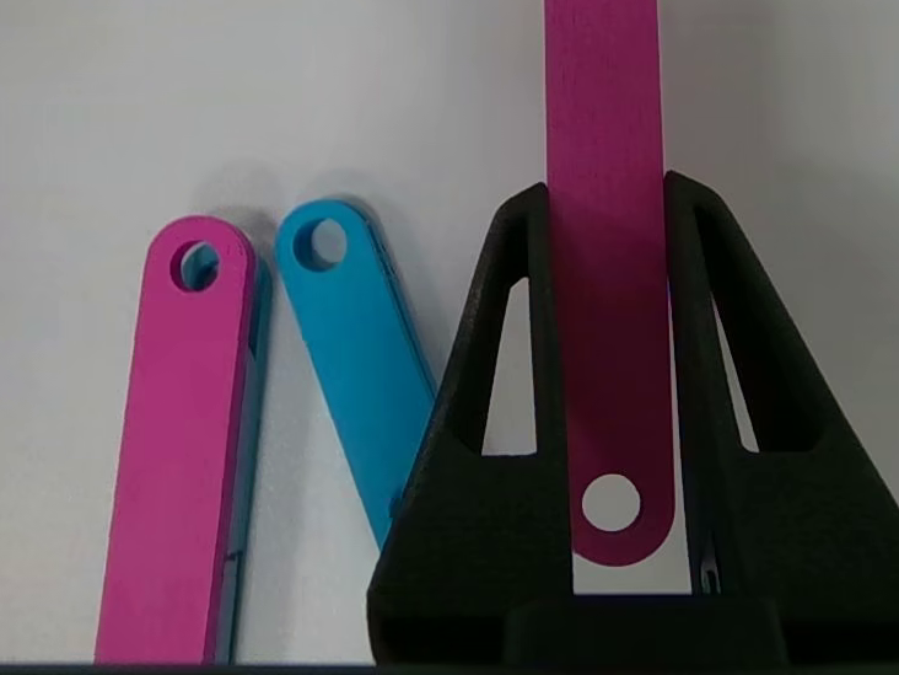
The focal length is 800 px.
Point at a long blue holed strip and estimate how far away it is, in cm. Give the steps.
Position in the image: (349, 307)
Edge pixels: (320, 383), (419, 347)
Span in the image = √((419 - 320)² + (383 - 347)²) = 105 px
Physical span ≈ 1.9 cm
Distance from the camera = focal length × physical span / span in the image = 800 × 1.9 / 105 = 14.5 cm
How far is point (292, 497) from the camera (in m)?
0.15
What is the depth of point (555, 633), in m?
0.06
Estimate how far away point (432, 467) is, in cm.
8.5
